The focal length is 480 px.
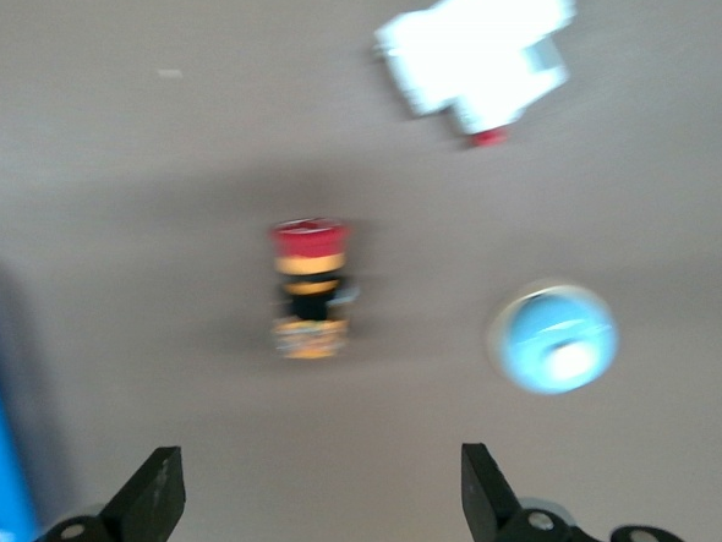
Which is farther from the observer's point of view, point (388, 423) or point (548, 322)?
point (388, 423)

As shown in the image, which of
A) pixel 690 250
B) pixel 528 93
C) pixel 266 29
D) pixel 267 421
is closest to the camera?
pixel 528 93

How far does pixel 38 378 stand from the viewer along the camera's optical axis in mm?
321

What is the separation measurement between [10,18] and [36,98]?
1.63 inches

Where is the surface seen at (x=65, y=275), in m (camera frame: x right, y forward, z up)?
(-0.190, 0.300, -0.003)

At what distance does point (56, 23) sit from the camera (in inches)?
10.22

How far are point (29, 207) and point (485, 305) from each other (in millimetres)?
288

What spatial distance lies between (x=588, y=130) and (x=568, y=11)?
0.062 metres

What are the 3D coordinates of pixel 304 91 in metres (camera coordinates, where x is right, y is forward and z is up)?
(-0.032, 0.264, 0.100)

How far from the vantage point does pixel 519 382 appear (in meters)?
0.306

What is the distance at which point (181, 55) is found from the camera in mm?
261

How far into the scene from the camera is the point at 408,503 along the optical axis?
336mm

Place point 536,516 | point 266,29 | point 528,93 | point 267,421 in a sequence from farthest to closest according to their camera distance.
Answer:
point 267,421, point 266,29, point 528,93, point 536,516

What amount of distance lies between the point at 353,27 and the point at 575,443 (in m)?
0.294

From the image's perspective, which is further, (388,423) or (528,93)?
(388,423)

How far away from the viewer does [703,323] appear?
28.9 centimetres

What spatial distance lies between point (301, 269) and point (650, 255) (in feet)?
0.670

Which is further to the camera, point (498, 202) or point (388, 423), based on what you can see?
point (388, 423)

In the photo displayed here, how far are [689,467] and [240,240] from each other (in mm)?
332

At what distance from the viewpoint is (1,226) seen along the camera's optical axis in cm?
29.2

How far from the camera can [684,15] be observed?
0.246 metres

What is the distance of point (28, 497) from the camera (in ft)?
1.135

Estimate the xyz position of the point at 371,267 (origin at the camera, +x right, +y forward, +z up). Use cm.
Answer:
(0.6, 29.0, 0.2)
